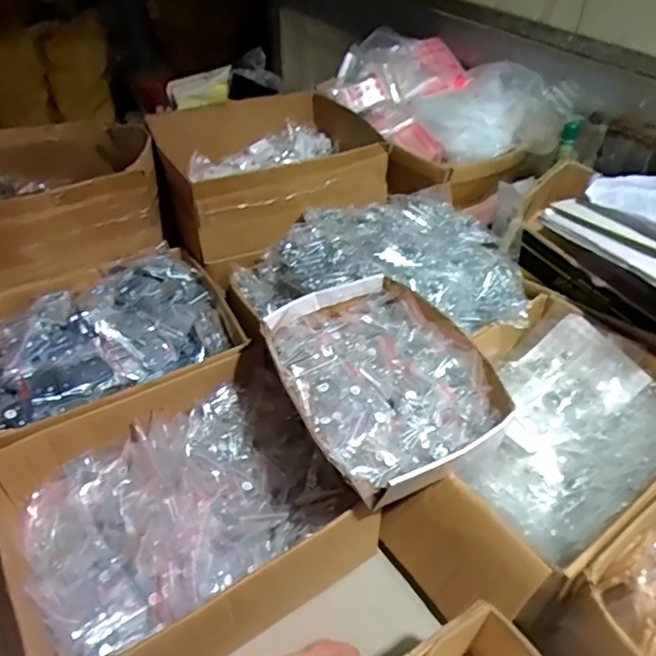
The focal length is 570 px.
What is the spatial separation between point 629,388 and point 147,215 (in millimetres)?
657

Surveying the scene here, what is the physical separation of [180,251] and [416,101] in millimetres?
468

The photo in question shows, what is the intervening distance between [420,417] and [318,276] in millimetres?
221

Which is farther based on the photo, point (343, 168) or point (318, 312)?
point (343, 168)

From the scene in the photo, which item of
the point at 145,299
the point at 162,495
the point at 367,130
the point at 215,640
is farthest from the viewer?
the point at 367,130

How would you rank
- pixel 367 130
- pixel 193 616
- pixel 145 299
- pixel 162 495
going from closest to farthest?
pixel 193 616 → pixel 162 495 → pixel 145 299 → pixel 367 130

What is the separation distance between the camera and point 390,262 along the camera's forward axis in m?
0.652

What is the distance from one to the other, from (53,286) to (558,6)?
0.841 m

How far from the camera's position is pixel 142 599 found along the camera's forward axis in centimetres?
51.2

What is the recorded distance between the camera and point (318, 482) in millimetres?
584

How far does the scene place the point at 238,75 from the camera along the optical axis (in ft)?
4.749

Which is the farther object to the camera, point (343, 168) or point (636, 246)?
point (343, 168)

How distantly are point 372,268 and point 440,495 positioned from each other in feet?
0.870

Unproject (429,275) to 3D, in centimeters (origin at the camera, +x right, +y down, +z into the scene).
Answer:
(12.3, -6.4, 67.9)

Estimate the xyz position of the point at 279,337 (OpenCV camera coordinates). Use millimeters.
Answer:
(-52, 10, 617)

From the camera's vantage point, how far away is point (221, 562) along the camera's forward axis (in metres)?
0.546

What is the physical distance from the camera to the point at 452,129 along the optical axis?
0.875 metres

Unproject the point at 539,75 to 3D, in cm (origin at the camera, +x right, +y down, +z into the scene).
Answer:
(34.5, -41.2, 91.6)

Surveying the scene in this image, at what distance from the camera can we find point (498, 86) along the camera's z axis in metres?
0.972

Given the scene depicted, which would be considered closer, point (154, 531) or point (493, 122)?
point (154, 531)

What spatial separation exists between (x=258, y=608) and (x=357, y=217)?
0.499m

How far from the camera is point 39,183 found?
0.891m

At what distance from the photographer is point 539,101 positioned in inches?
36.54
